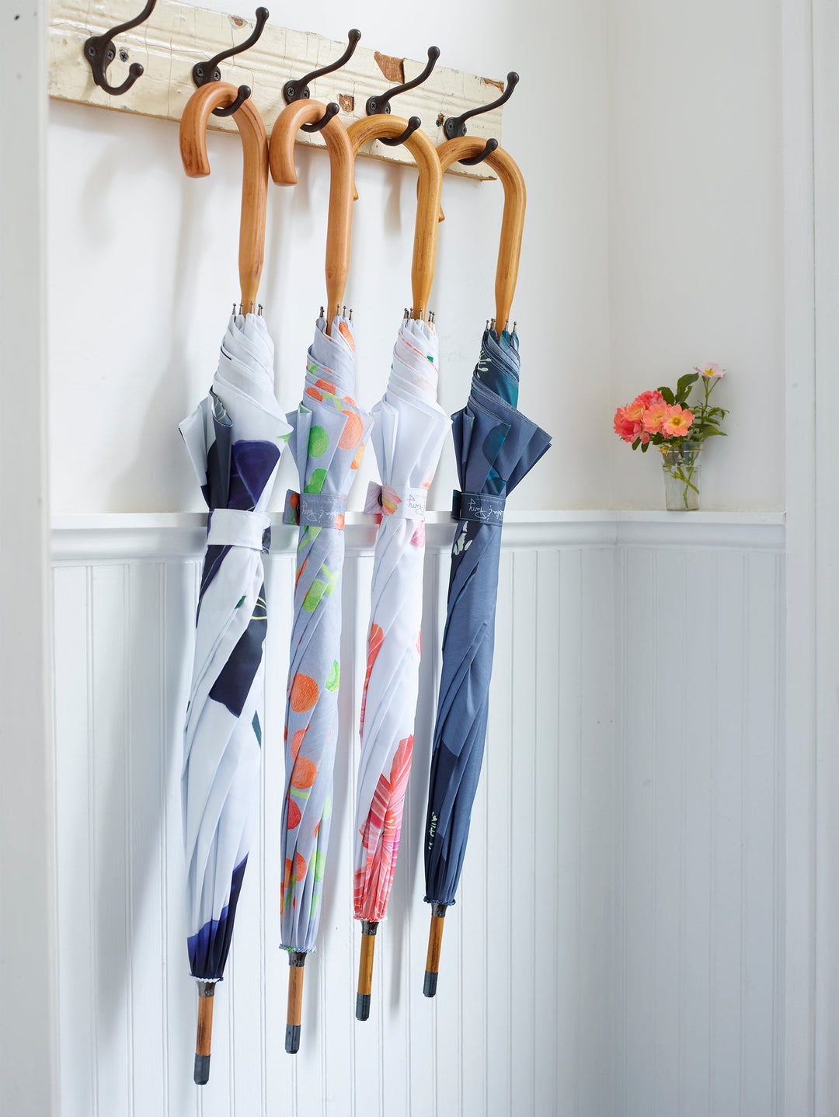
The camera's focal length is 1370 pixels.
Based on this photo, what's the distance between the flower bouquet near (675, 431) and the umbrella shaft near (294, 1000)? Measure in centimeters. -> roughly 69 centimeters
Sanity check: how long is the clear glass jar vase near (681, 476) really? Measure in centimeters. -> roughly 8 centimeters
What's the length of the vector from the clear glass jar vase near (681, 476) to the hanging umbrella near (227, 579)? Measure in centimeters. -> roughly 54 centimeters
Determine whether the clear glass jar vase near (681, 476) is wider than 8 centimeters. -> no
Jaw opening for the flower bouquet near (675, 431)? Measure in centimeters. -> roughly 12 centimeters
